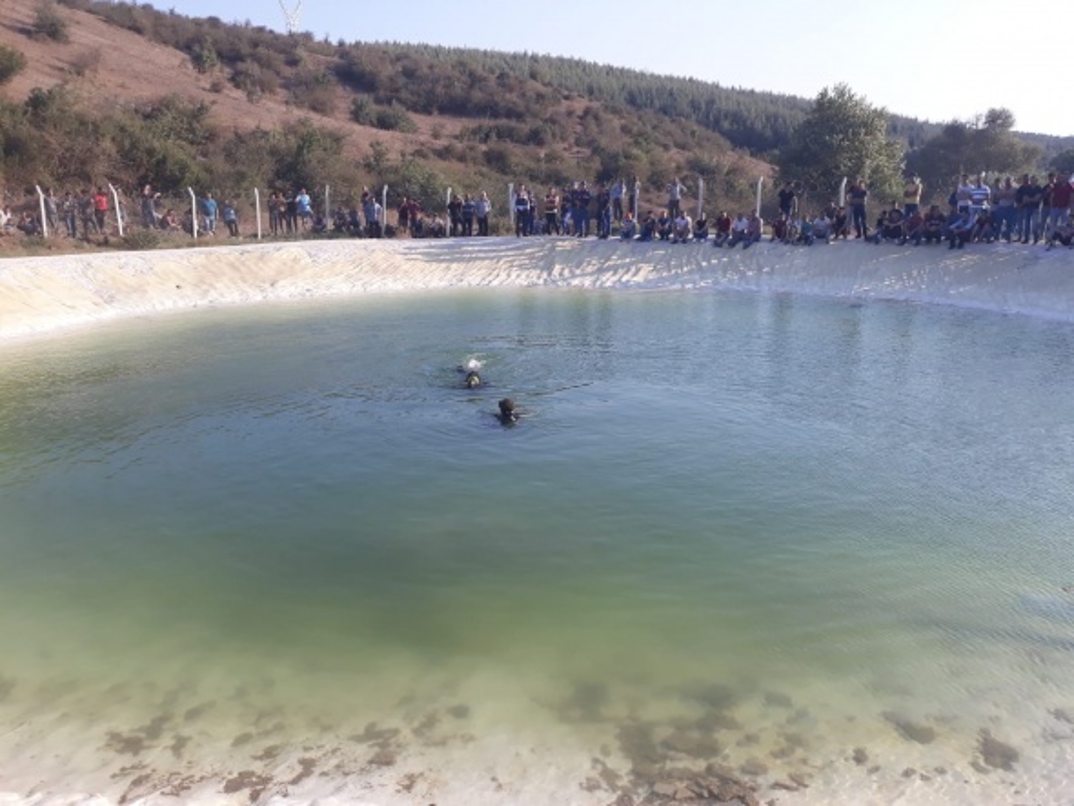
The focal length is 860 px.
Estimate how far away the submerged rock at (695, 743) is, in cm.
507.0
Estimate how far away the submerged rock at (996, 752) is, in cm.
496.9
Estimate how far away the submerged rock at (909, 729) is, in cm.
517.6
